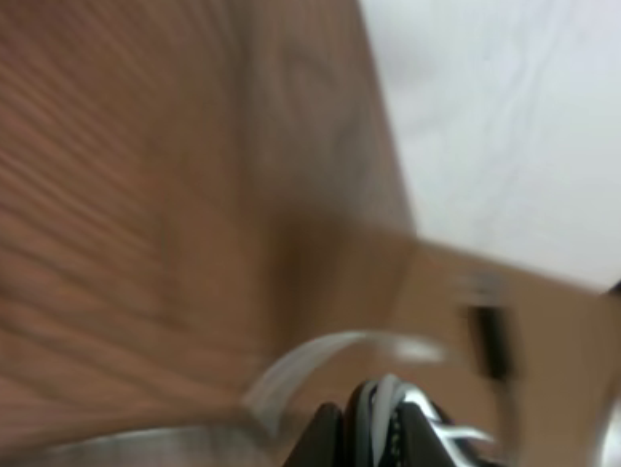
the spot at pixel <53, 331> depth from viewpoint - 25cm
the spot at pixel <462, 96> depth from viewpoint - 50cm
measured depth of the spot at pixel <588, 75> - 40cm
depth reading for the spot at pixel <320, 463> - 7cm
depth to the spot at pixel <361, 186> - 59cm
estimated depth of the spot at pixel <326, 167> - 48cm
